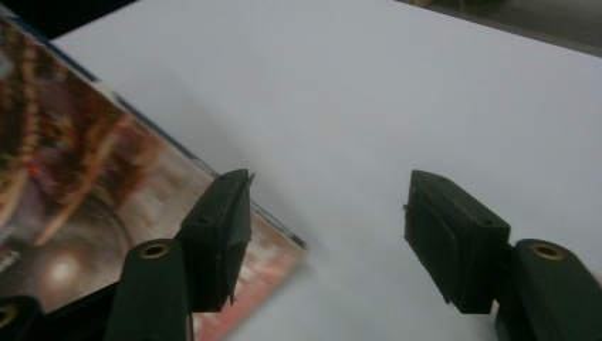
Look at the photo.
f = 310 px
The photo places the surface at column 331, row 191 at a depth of 22 cm.
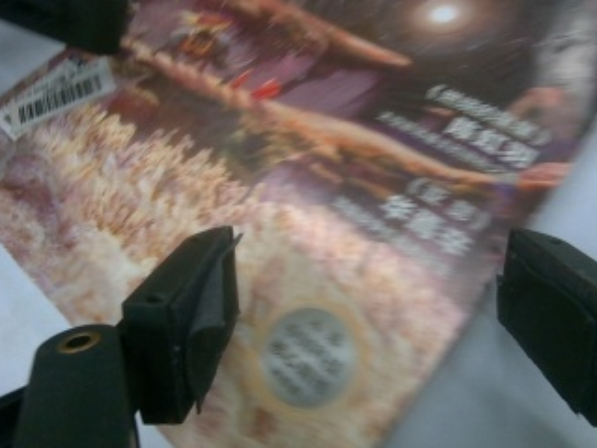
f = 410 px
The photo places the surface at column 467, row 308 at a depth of 10 cm.
